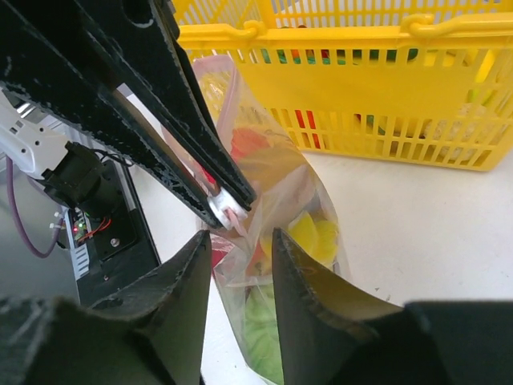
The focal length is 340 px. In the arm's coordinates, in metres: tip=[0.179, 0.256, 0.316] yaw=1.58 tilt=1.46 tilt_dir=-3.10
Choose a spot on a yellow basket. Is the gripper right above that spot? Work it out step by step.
Yellow basket: at (419, 80)
Going straight down, the gripper lands at: (237, 234)
Offset right in the image ~ 0.146 m
Offset up in the image ~ 0.209 m
Image right, in the arm's axes = (cos(yaw), sin(yaw)) = (cos(1.58), sin(1.58)) = (-0.009, 1.000)
Image up, in the arm's axes = (-sin(yaw), cos(yaw)) = (-1.000, -0.009)
Move = offset right * image right + offset up * image up = 0.146 * (-0.009, 1.000) + 0.209 * (-1.000, -0.009) = (-0.210, 0.144) m
Target = tip + move = (0.179, 0.256) + (-0.210, 0.144) = (-0.031, 0.400) m
Distance to move = sqrt((-0.210)**2 + 0.144**2) = 0.255 m
Lined up (within 0.02 m)? 0.255 >= 0.02, so no
